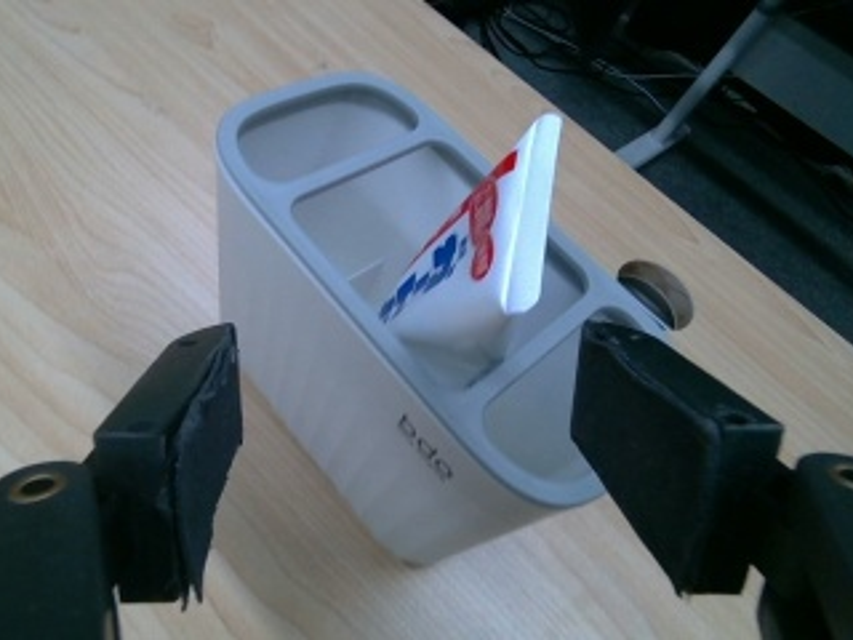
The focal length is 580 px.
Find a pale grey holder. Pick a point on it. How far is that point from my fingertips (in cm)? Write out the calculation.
Where the fingertips would meet: pixel (407, 353), depth ≈ 11.2 cm
Pale grey holder: pixel (331, 361), depth ≈ 17.3 cm
Forward = object depth − fingertip depth = 17.3 − 11.2 = 6.1 cm
Right of the fingertips ≈ -1.8 cm
Down from the fingertips ≈ 0.6 cm
Straight-line distance = √(forward² + right² + down²) = √(6.1² + (-1.8)² + 0.6²) = 6.4 cm
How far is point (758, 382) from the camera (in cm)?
32.4
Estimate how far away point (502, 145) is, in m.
0.39
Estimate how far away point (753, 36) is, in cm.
134.9
